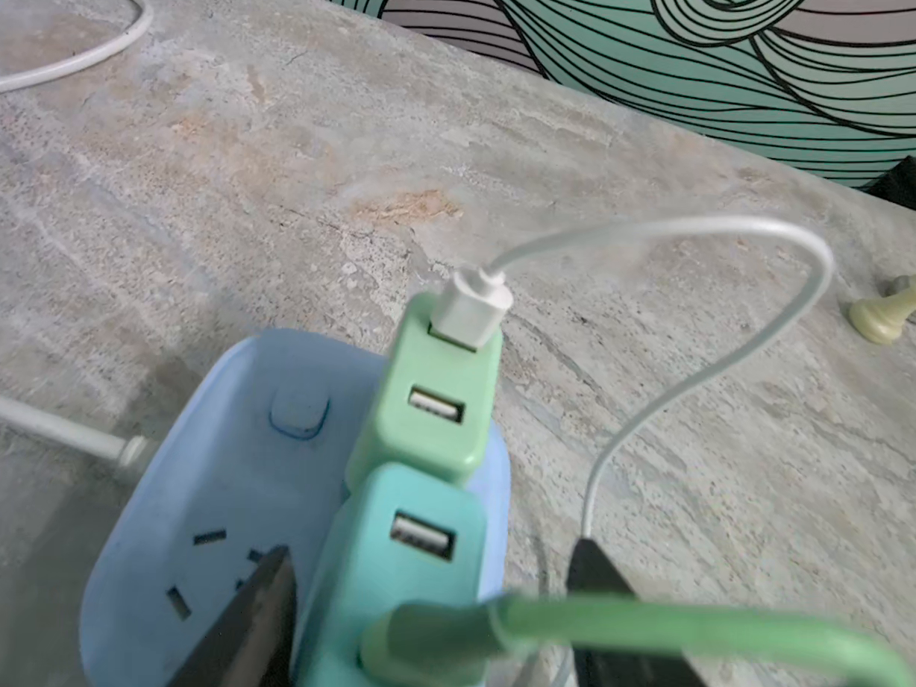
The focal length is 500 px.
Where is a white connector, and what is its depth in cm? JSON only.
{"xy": [474, 302], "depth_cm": 11.2}
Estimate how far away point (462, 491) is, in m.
0.097
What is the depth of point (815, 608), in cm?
18.7
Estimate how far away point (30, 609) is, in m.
0.133
